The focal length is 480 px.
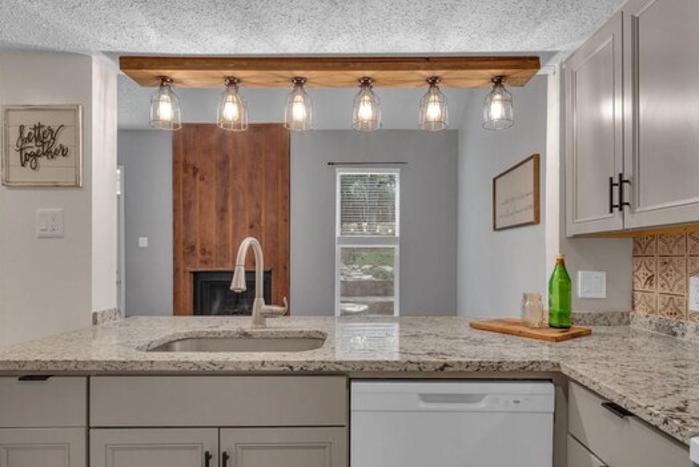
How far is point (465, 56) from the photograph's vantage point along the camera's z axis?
6.90 ft

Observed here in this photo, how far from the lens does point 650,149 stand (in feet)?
4.64

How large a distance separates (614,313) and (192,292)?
13.7ft

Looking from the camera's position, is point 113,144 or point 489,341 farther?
point 113,144

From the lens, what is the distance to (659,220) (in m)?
1.38

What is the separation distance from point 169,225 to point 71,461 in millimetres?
4006

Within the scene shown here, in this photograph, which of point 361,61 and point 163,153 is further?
point 163,153

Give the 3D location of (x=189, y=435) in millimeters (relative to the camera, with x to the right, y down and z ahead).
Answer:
(-464, 589, 1364)

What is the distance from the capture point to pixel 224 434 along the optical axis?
1.37m

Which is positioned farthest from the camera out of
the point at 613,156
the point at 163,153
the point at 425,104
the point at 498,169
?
the point at 163,153

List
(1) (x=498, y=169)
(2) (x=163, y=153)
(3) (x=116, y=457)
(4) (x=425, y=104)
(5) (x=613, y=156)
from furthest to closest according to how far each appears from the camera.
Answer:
(2) (x=163, y=153)
(1) (x=498, y=169)
(4) (x=425, y=104)
(5) (x=613, y=156)
(3) (x=116, y=457)

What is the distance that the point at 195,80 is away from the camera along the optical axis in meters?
2.07

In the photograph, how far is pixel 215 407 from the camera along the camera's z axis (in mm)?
1370

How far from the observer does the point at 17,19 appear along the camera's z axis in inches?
72.9

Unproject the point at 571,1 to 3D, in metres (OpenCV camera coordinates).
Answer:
(0.79, -0.82, 1.76)

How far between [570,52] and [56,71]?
7.31 feet

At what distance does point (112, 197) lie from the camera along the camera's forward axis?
2.26 m

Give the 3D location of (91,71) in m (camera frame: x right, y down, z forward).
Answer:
(-1.14, -0.71, 2.12)

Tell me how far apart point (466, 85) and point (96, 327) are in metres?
1.92

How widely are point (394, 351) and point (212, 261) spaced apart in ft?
13.0

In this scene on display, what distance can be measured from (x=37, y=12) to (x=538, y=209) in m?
2.71

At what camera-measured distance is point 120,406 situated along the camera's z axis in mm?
1365

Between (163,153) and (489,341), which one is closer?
(489,341)
